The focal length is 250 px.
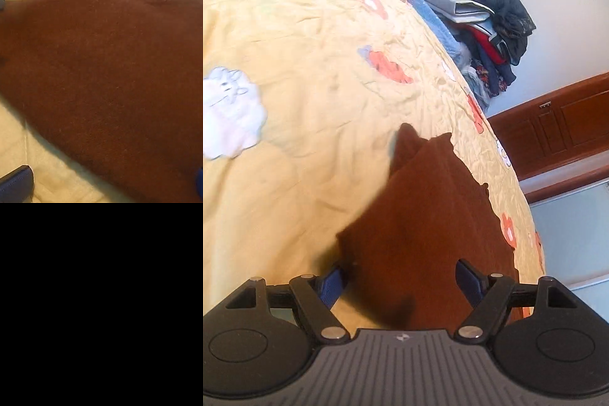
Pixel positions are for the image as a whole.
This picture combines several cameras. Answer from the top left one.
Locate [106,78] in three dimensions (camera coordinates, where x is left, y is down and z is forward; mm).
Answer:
(-3, -18, 197)

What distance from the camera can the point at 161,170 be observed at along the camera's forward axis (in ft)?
0.489

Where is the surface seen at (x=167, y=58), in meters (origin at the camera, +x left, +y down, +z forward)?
(-0.058, -0.039, 0.217)

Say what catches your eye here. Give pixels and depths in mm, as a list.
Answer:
- brown knit garment [153,86]: 192 mm

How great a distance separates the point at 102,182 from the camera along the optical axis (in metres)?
0.156

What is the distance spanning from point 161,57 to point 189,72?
2.8 cm

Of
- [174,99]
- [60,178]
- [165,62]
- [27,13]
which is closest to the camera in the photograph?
[60,178]

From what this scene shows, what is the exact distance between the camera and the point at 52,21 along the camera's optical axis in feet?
0.826

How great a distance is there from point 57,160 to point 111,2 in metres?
0.195

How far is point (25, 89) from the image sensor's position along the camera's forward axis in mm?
199

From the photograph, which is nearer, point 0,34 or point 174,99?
point 174,99

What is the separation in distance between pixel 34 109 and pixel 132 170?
0.287 ft

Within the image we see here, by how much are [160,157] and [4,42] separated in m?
0.182

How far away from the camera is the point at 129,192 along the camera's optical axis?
14.5cm

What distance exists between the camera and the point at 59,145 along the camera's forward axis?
0.169 meters

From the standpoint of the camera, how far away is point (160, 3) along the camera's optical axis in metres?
0.287

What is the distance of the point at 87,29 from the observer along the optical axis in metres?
0.243

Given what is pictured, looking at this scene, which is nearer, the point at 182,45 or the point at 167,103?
the point at 167,103
